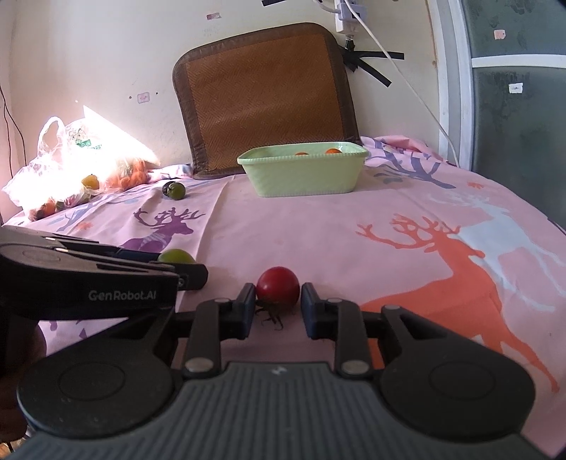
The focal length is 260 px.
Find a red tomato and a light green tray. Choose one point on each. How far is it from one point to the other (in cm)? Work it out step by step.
Red tomato: pixel (278, 285), depth ~ 13.7 cm
Light green tray: pixel (276, 171), depth ~ 31.9 cm
Gap across the image ~ 9.8 cm
Depth gap = 31.9 - 13.7 = 18.2 cm
Total distance = sqrt(gap across the image**2 + depth gap**2) = sqrt(9.8**2 + 18.2**2) = 20.7 cm
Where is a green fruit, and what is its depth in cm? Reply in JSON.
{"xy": [175, 190], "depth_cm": 37.6}
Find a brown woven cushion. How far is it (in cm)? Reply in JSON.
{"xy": [270, 87], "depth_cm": 52.5}
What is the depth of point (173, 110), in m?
0.56
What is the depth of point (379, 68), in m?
0.52
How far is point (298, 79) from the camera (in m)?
0.52
